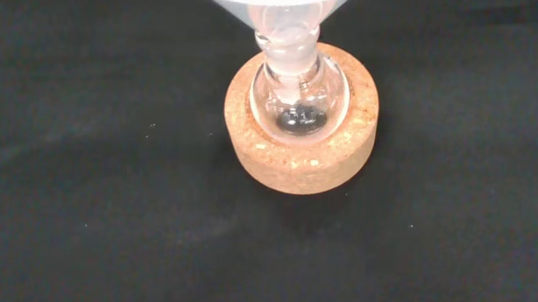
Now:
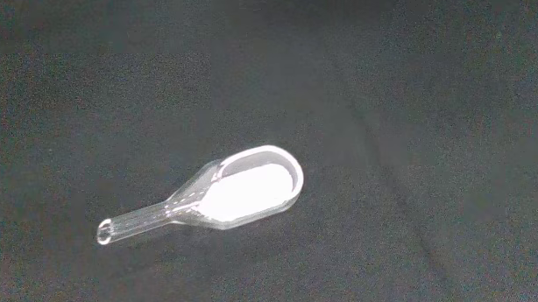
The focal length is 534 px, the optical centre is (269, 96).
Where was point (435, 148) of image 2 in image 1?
out of view
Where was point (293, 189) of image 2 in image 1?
out of view
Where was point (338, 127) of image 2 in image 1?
out of view
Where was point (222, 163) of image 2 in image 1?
out of view
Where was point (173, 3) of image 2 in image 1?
out of view
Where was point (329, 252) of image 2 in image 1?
out of view
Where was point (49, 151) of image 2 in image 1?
out of view
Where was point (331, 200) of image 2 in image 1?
out of view
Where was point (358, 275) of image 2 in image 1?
out of view
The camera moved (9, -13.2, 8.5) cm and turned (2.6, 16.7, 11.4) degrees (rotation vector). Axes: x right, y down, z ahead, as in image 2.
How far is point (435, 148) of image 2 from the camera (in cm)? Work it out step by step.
Same point in image 1: out of view, so can't triangulate
Depth ≈ 31.5 cm
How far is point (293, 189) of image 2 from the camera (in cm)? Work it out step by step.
Same point in image 1: out of view, so can't triangulate
Depth ≈ 29.0 cm
